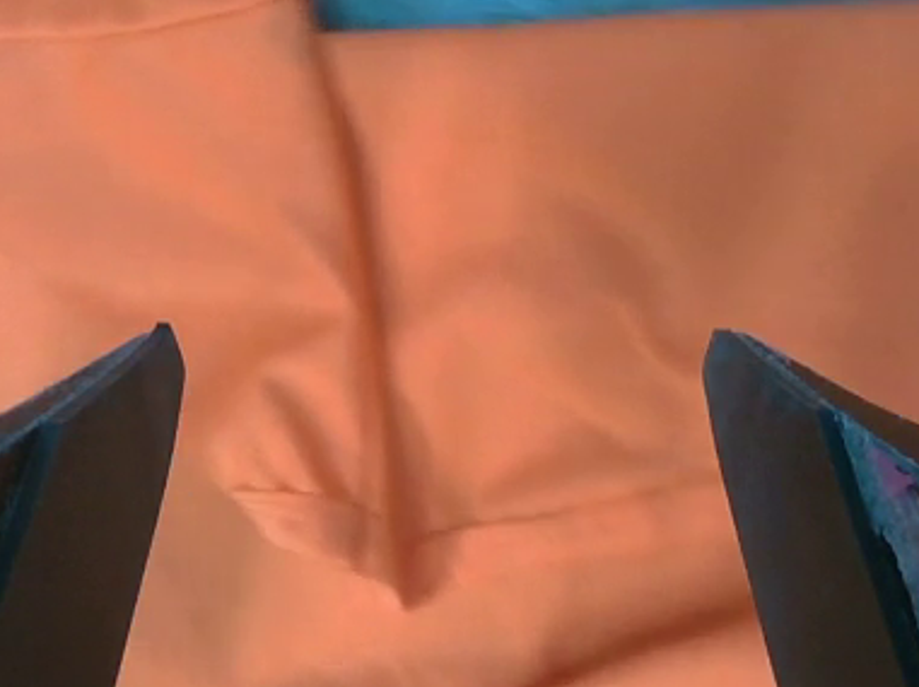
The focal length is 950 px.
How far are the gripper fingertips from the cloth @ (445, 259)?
9.0 centimeters.

